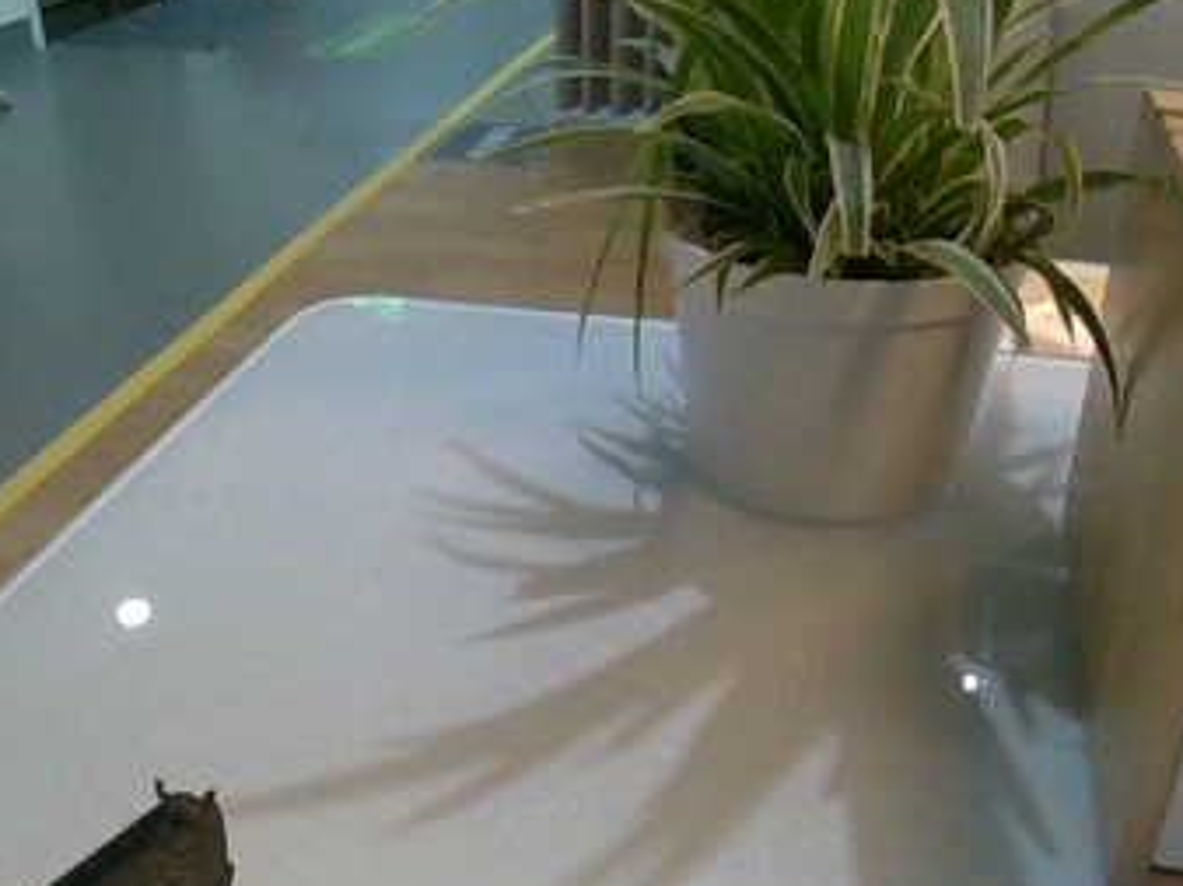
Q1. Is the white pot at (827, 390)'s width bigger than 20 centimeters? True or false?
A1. False.

